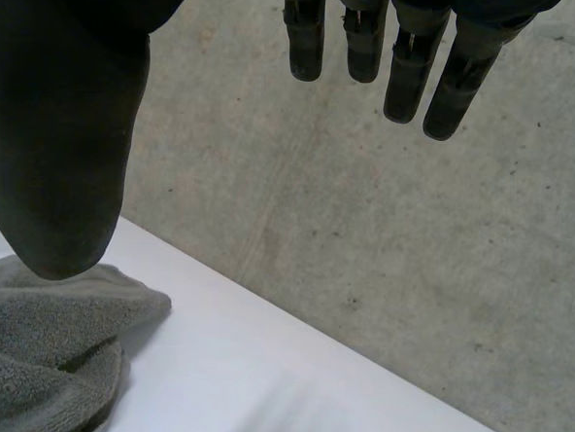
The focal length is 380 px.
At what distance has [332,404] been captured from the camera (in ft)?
1.591

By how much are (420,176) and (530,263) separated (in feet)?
0.673

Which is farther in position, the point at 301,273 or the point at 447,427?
the point at 301,273

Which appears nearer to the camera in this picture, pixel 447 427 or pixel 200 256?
pixel 447 427

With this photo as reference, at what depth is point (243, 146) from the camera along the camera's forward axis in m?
0.717

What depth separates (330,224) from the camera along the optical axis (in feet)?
2.177

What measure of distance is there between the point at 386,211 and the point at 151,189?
47.5 centimetres

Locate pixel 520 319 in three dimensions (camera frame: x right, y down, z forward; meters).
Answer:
(0.349, 0.155, 0.566)

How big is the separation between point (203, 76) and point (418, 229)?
0.489 m

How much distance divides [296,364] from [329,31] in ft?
1.773

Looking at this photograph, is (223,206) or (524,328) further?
(223,206)

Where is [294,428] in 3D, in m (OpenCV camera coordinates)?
(0.008, 0.234, 0.417)

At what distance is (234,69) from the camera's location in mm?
718

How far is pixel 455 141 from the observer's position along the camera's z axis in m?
0.590

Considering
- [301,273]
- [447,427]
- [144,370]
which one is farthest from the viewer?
[301,273]

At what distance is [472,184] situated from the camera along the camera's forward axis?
1.915ft

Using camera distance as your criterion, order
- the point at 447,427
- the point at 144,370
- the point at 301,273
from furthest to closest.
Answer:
the point at 301,273
the point at 447,427
the point at 144,370

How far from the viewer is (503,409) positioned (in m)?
0.577

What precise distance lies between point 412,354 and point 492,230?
0.236 metres

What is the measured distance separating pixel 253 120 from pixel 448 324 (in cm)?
48.4

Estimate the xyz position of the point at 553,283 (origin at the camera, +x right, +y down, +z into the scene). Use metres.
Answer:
(0.387, 0.098, 0.549)

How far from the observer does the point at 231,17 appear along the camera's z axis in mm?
717

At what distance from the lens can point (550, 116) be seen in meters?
0.546
